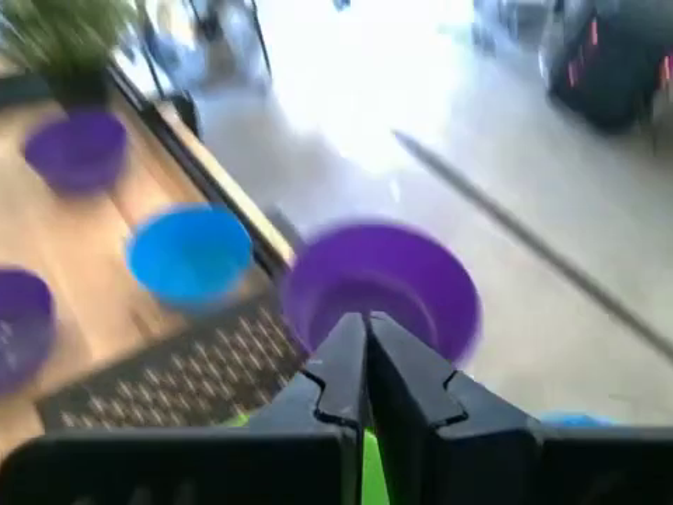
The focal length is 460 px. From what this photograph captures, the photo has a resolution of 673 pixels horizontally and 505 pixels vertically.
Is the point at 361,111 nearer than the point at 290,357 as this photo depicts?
No

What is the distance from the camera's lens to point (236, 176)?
1.92m

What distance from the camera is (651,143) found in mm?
2423

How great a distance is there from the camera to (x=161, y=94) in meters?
0.64

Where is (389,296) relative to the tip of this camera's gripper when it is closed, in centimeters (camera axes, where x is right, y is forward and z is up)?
(2.9, 20.7, -1.2)

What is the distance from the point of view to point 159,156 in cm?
59.6

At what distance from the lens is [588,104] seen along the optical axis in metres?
2.54

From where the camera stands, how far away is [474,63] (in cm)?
284.7

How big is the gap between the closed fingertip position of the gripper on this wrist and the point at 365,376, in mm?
33

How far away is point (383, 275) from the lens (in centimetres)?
32.1

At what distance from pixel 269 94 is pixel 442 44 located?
133.8cm

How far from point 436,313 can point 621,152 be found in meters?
2.52

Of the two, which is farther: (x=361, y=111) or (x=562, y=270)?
(x=361, y=111)

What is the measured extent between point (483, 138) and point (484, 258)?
85.4 cm

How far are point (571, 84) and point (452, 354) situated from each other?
2832mm

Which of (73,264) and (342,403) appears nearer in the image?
(342,403)

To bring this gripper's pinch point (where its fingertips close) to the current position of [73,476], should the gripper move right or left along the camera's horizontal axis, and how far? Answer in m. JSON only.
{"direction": "left", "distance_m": 0.028}

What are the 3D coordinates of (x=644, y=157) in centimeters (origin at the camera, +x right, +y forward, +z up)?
(156.8, 232.8, 48.3)

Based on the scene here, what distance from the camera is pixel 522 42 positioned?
3.14 m

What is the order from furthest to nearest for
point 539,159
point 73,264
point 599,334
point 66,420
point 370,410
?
point 539,159 → point 599,334 → point 73,264 → point 66,420 → point 370,410

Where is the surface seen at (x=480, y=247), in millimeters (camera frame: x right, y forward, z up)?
(558, 1775, 19)

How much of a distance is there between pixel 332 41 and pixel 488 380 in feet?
7.48

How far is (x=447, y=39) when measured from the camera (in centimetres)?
302.8

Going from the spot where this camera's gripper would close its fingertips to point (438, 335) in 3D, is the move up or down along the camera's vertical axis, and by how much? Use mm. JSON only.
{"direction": "down", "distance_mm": 36}

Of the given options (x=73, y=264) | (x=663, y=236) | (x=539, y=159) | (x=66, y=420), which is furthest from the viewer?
(x=539, y=159)

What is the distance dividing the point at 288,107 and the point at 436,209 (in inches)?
37.58

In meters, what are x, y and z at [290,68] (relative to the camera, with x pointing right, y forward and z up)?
(-0.259, 2.550, 1.043)
